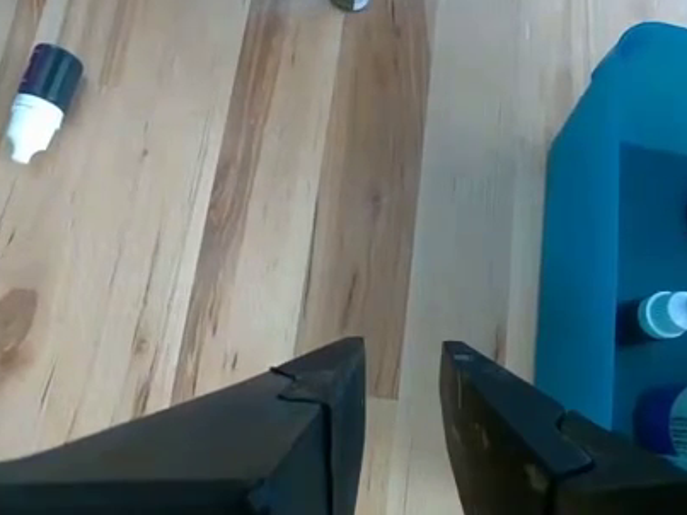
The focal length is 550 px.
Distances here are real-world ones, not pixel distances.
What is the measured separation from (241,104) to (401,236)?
0.091m

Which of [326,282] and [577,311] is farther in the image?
[326,282]

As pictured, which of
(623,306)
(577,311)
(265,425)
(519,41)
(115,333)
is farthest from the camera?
(519,41)

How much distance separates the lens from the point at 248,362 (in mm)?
218

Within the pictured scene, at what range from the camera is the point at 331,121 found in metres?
0.249

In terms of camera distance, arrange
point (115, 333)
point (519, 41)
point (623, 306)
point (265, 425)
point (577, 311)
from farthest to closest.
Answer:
point (519, 41), point (623, 306), point (115, 333), point (577, 311), point (265, 425)

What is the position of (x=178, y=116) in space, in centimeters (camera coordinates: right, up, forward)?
(-7.1, 6.1, 24.2)

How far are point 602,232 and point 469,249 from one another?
62 mm

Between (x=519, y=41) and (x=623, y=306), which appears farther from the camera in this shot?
(x=519, y=41)

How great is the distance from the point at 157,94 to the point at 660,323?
0.751ft

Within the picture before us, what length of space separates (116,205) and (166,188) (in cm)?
2.1

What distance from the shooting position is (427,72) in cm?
26.0

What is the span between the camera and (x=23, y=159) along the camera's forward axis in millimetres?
221

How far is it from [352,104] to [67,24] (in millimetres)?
131

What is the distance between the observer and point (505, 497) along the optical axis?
7.1cm

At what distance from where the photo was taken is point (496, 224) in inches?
9.62

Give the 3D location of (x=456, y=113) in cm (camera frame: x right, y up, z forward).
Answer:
(5.2, 6.7, 25.6)

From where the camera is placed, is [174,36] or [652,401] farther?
[174,36]

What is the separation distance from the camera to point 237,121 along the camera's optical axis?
0.802 feet

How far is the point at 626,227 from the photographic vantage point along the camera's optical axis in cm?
25.1

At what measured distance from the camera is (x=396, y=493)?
211 millimetres

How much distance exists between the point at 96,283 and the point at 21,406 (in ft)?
0.171

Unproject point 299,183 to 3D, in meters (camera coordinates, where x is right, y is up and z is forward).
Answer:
(-0.019, 0.032, 0.240)
